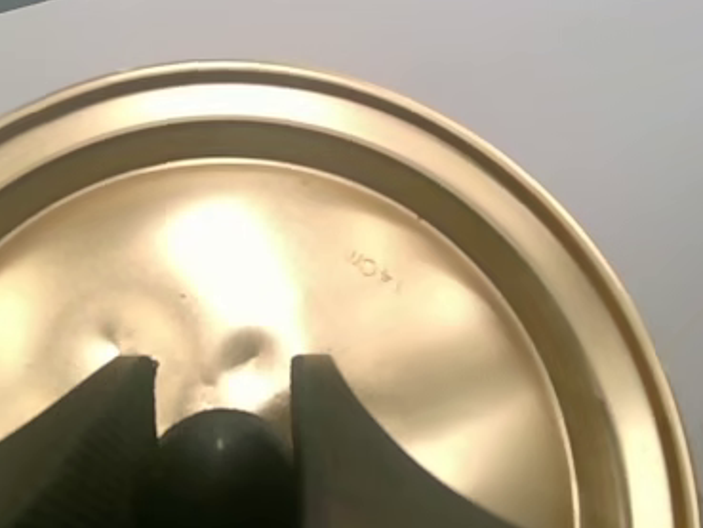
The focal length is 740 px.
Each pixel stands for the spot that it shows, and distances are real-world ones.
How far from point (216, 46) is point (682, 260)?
36.1 cm

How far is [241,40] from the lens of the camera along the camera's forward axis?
1.428 feet

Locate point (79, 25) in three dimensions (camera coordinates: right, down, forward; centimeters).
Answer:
(-15.7, -13.7, 40.8)

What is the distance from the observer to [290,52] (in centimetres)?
44.5

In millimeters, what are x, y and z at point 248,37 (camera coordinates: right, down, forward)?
(-62, -137, 436)

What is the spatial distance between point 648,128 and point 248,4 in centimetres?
28.9

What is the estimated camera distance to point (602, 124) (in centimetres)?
51.2

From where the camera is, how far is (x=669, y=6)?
514mm

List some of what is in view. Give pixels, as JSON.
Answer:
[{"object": "lid", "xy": [254, 225]}]

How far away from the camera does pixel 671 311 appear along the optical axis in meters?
0.55

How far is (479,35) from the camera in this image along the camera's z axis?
0.48m

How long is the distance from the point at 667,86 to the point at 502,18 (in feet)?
0.44

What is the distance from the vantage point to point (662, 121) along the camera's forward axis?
0.52 metres

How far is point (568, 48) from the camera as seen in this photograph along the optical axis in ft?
1.63

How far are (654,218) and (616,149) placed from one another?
0.06 m
